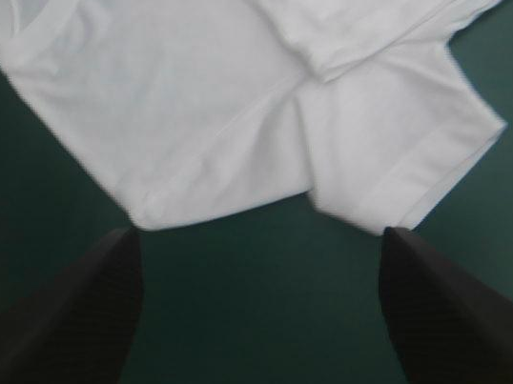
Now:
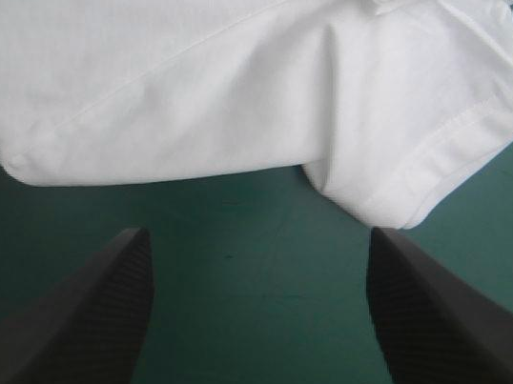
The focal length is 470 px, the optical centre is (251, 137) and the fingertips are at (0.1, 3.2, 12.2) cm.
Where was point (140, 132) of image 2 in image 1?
[203, 189]
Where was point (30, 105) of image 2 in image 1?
[143, 183]
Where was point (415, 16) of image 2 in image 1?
[364, 73]
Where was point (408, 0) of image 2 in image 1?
[347, 66]
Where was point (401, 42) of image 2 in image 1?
[356, 93]
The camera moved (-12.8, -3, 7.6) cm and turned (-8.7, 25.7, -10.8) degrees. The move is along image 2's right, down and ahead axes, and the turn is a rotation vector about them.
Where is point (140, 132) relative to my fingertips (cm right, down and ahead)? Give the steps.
Match in image 1: (203, 189)
Lens distortion: small
Without the rotation = (203, 189) rotated by (8.7, -25.7, 10.8) degrees = (-39, 85)
Disparity in x = -39 − 140 = -179 px
Pixels from centre = -39 − 251 = -290 px
Depth = (focal length × move right − pixels from centre × move ahead) ÷ disparity = (470 × (-12.8) − (-290) × 7.6) ÷ (-179) = (-6016 − (-2204)) ÷ (-179) = -3812 ÷ (-179) = 21.3 cm
Right of the camera = (x − centre x) × depth ÷ focal length = (140 − 251) × 21.3 ÷ 470 = -5.0 cm
Down from the camera = (y − centre y) × depth ÷ focal length = (132 − 137) × 21.3 ÷ 470 = -0.2 cm
From the fingertips = (right, down, depth) − fingertips = (-5.0, -0.2, 21.3) − (0.1, 3.2, 12.2) = (-5.1, -3.4, 9.1) cm
Is that point where the fingertips would close? no
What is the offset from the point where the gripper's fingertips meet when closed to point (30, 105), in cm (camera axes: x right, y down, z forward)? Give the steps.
Match in image 1: (143, 183)
Lens distortion: small
Without the rotation = (143, 183) rotated by (8.7, -25.7, 10.8) degrees = (-125, 63)
Disparity in x = -125 − 30 = -155 px
Pixels from centre = -125 − 251 = -376 px
Depth = (focal length × move right − pixels from centre × move ahead) ÷ disparity = (470 × (-12.8) − (-376) × 7.6) ÷ (-155) = (-6016 − (-2857.6)) ÷ (-155) = -3158.4 ÷ (-155) = 20.4 cm
Right of the camera = (x − centre x) × depth ÷ focal length = (30 − 251) × 20.4 ÷ 470 = -9.6 cm
Down from the camera = (y − centre y) × depth ÷ focal length = (105 − 137) × 20.4 ÷ 470 = -1.4 cm
From the fingertips = (right, down, depth) − fingertips = (-9.6, -1.4, 20.4) − (0.1, 3.2, 12.2) = (-9.7, -4.6, 8.2) cm
Is that point where the fingertips would close? no
